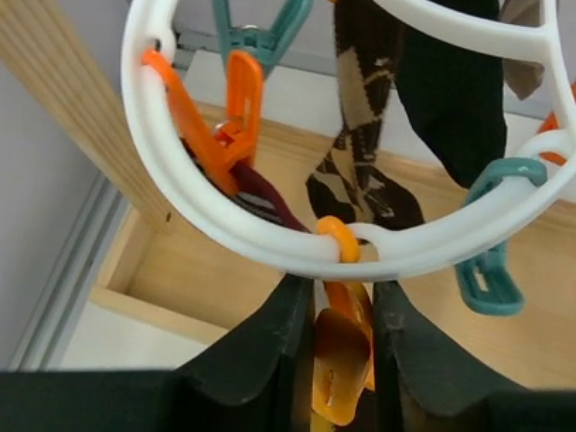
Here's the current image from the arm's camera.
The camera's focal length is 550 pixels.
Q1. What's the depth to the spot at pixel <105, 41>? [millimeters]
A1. The camera is 647 mm from the spot at pixel <105, 41>.

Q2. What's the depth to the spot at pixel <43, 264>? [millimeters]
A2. The camera is 637 mm from the spot at pixel <43, 264>.

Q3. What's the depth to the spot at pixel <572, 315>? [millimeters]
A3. The camera is 530 mm from the spot at pixel <572, 315>.

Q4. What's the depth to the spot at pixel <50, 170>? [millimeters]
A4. The camera is 613 mm from the spot at pixel <50, 170>.

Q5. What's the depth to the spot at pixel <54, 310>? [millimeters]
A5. The camera is 623 mm from the spot at pixel <54, 310>.

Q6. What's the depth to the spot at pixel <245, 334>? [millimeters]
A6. The camera is 98 mm from the spot at pixel <245, 334>.

